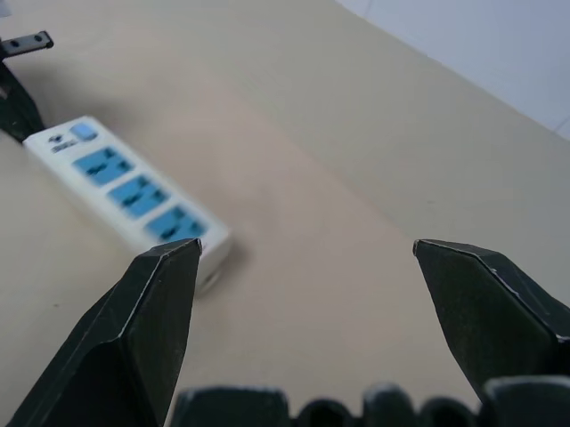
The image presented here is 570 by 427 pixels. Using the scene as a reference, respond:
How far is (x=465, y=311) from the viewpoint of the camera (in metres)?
0.079

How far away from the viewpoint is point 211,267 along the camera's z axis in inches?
10.50

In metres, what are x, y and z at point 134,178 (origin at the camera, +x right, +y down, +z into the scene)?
(-0.115, -0.028, 0.276)

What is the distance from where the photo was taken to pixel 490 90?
1.897 feet

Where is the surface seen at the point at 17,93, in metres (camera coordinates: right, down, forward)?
(-0.228, -0.104, 0.301)

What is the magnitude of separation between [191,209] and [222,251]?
4.0cm

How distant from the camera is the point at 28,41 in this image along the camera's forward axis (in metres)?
0.317

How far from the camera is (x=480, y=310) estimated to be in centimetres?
7.3

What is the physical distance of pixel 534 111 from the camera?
0.548 meters

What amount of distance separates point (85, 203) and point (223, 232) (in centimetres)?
10.6

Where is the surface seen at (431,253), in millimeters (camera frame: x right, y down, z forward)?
(41, 11, 94)

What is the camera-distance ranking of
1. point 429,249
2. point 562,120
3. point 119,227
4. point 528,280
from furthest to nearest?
point 562,120 → point 119,227 → point 429,249 → point 528,280

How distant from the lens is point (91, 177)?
0.268 m

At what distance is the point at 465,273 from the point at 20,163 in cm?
36.2

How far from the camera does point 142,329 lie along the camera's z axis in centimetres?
6.3

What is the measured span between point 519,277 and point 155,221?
231mm

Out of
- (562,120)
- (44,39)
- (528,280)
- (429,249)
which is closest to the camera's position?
(528,280)

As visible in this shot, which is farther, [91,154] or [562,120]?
[562,120]

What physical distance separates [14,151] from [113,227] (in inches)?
6.01

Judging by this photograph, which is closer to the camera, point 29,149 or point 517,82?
point 29,149

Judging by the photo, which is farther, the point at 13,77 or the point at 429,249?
the point at 13,77

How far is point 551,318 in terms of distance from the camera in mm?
60

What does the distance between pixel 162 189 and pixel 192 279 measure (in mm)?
192
